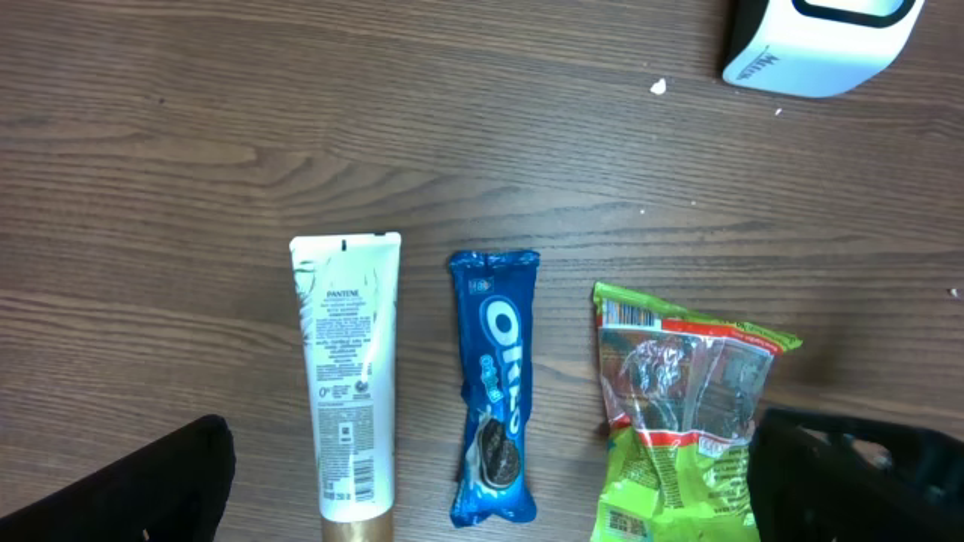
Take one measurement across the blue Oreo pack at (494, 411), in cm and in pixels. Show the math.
True size ≈ 17.5 cm
Opposite edges: (494, 253), (494, 512)
Size in the image = 512 - 253 = 259 px
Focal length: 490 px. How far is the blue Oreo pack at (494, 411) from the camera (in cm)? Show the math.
Depth = focal length * true size / size in the image = 490 * 17.5 / 259 = 33.1 cm
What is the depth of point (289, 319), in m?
0.352
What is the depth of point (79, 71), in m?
0.339
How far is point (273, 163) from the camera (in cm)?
34.6
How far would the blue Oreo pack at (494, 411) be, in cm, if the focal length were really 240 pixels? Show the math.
Depth = focal length * true size / size in the image = 240 * 17.5 / 259 = 16.2 cm
